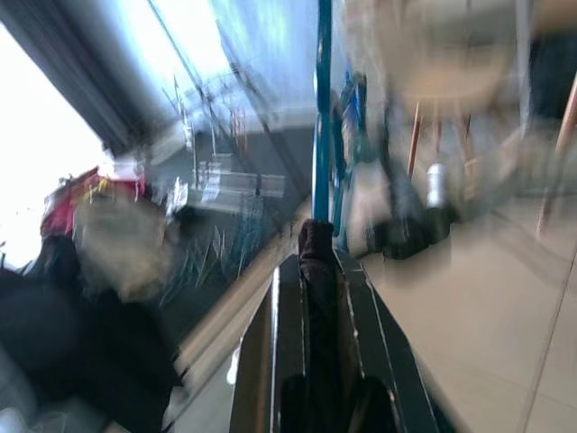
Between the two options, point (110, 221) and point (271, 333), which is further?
point (110, 221)

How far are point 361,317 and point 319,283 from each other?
0.62 inches

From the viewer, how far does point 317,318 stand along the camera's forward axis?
80mm

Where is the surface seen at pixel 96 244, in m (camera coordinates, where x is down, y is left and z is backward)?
(0.072, 0.469, -0.877)

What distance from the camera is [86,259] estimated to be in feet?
3.119

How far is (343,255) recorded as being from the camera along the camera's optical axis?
9.7 cm

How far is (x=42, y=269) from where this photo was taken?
2.865 ft

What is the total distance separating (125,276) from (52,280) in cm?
18.2

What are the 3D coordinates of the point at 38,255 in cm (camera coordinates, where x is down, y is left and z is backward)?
(10.3, 62.6, -90.0)

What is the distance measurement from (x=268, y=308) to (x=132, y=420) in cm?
101.7

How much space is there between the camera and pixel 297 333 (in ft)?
0.234

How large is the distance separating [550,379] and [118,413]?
108.5 centimetres

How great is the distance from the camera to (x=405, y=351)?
0.225ft

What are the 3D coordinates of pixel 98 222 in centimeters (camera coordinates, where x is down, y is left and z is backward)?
(2.0, 48.1, -91.3)

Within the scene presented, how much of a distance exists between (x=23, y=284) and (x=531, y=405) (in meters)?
1.247

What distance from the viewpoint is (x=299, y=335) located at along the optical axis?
0.071 meters

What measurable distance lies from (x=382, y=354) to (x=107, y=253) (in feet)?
3.043

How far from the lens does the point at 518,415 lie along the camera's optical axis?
890mm

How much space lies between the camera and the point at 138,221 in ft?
3.460

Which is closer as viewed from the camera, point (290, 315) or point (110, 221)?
point (290, 315)
